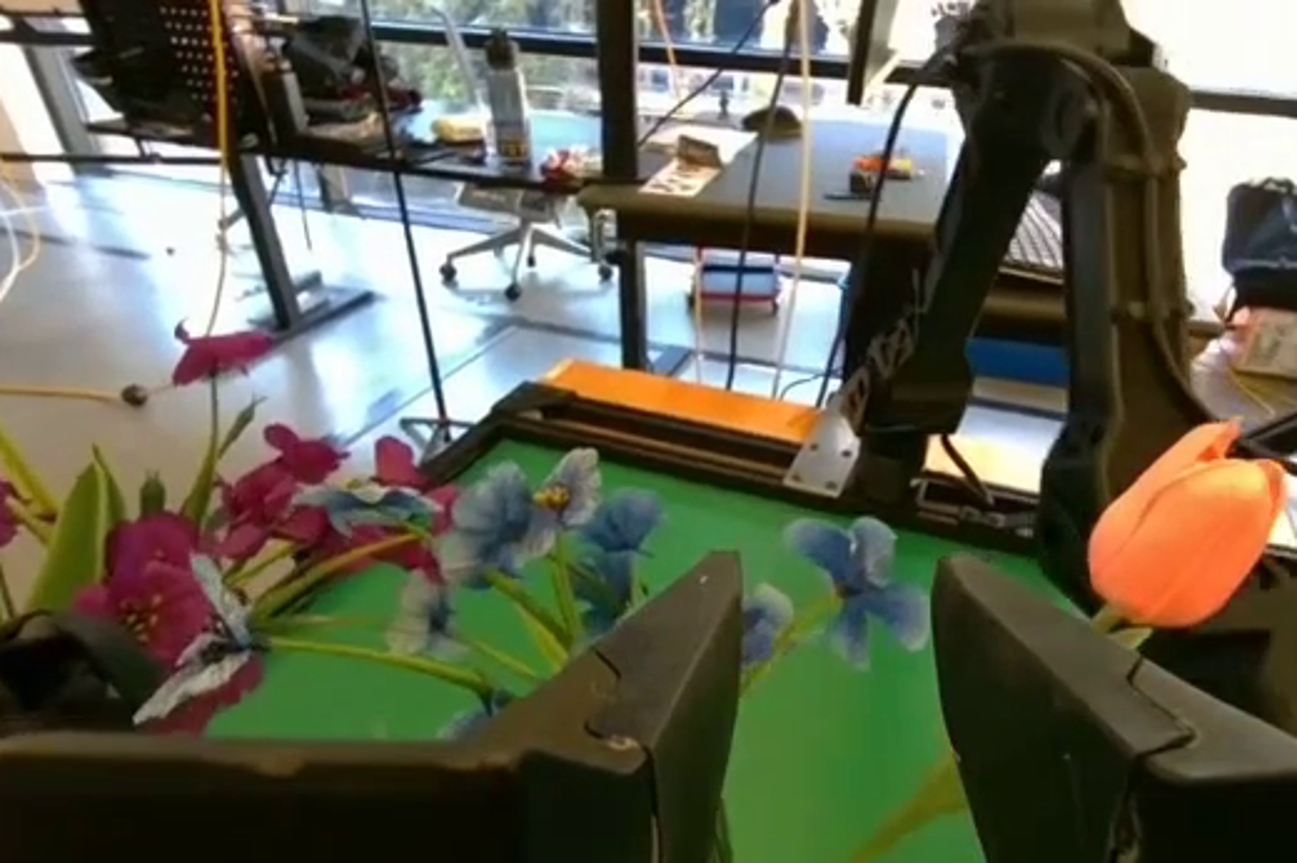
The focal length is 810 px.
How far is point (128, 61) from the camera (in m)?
2.011
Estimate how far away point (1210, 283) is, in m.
3.011
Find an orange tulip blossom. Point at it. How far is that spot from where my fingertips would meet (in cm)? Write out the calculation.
Where the fingertips would meet: pixel (833, 599), depth: about 11.0 cm
Orange tulip blossom: pixel (1190, 522), depth: about 17.3 cm
Forward = object depth - fingertip depth = 17.3 - 11.0 = 6.3 cm
Right of the fingertips: about 8.3 cm
Down from the fingertips: about -0.5 cm
Distance = sqrt(forward^2 + right^2 + down^2) = sqrt(6.3^2 + 8.3^2 + (-0.5)^2) = 10.4 cm
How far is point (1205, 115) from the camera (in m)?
2.944
